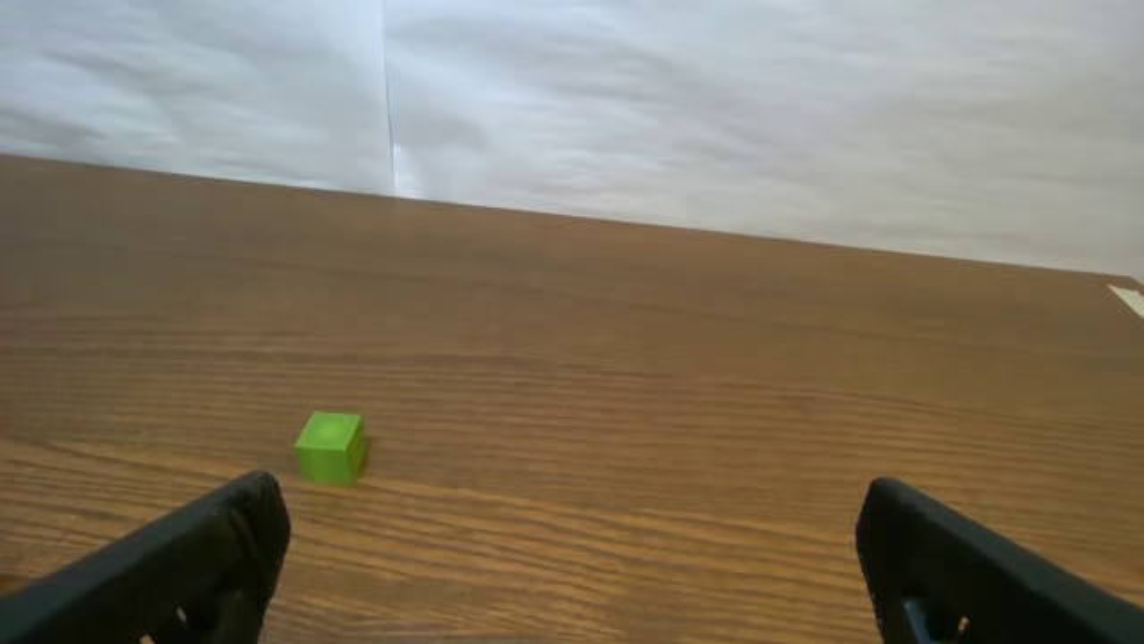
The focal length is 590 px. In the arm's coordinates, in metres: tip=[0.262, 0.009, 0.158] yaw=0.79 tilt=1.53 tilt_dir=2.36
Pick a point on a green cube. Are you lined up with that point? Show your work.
Green cube: at (331, 446)
Spot straight below the gripper: below the picture
Gap right in the picture ~ -0.115 m
Gap up in the picture ~ 0.154 m
Picture right, in the arm's axes = (cos(yaw), sin(yaw)) = (cos(0.79), sin(0.79)) = (0.704, 0.710)
Picture up, in the arm's axes = (-sin(yaw), cos(yaw)) = (-0.710, 0.704)
Move = gap right * picture right + gap up * picture up = -0.115 * (0.704, 0.710) + 0.154 * (-0.710, 0.704) = (-0.190, 0.027) m
New position = tip + move = (0.262, 0.009) + (-0.190, 0.027) = (0.072, 0.036) m
Length of the move = sqrt((-0.190)**2 + 0.027**2) = 0.192 m
Lined up (within 0.02 m)? 0.192 >= 0.02, so no
